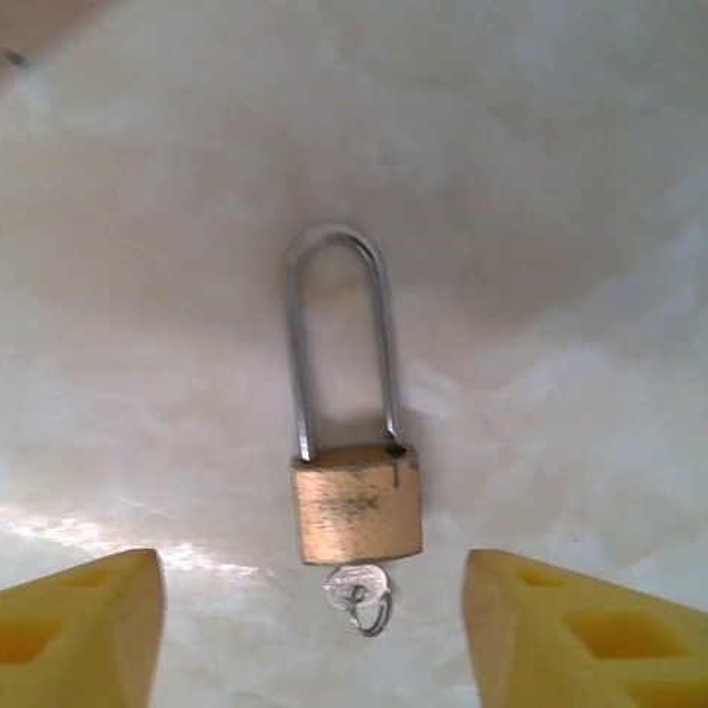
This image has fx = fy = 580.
> up or down in the image to move the gripper toward the small silver key at 360,596?
Down.
> From the gripper, is the small silver key at 360,596 toward the right or left edge of the image?
Right.
> Picture the gripper moving 20 millimetres forward the way it points: would its fingertips end up past the small brass padlock at 359,505?
Nope.
> With a forward move of 30 millimetres, do the fingertips end up beyond where they'd be level with the small silver key at 360,596?
Nope.
